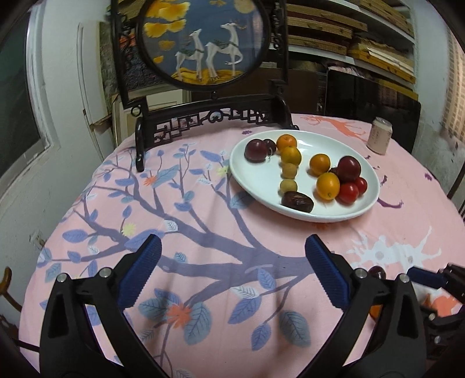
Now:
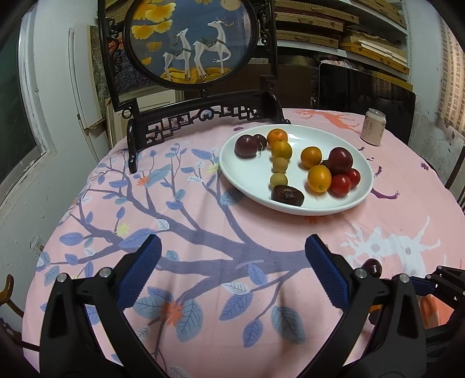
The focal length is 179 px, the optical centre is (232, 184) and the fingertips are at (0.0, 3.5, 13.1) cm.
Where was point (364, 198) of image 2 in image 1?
[370, 206]
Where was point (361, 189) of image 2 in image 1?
[367, 198]
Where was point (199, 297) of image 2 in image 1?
[208, 301]
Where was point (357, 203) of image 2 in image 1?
[364, 211]
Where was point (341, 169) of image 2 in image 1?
[350, 177]
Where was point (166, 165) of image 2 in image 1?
[174, 166]
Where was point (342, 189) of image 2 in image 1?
[350, 197]
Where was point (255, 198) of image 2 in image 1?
[265, 203]
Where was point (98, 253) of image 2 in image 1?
[103, 252]
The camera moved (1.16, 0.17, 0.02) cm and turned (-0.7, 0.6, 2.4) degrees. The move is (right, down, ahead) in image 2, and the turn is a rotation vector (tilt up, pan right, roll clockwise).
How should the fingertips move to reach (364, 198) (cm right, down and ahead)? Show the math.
Same point in image 1: (370, 206)
Lens distortion: too large to triangulate
Estimated depth ≈ 17.9 cm
Right of the camera ≈ 16.5 cm
Down from the camera ≈ 1.7 cm
Offset = (right, down, depth) - fingertips = (16.5, 1.7, 17.9) - (0.0, 3.5, 13.1) = (16.5, -1.8, 4.8) cm
Would closing now pinch that exact spot? no
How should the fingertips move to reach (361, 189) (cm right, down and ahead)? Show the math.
Same point in image 1: (367, 198)
Lens distortion: too large to triangulate
Estimated depth ≈ 21.2 cm
Right of the camera ≈ 18.8 cm
Down from the camera ≈ 0.8 cm
Offset = (right, down, depth) - fingertips = (18.8, 0.8, 21.2) - (0.0, 3.5, 13.1) = (18.8, -2.7, 8.1) cm
Would closing now pinch that exact spot? no
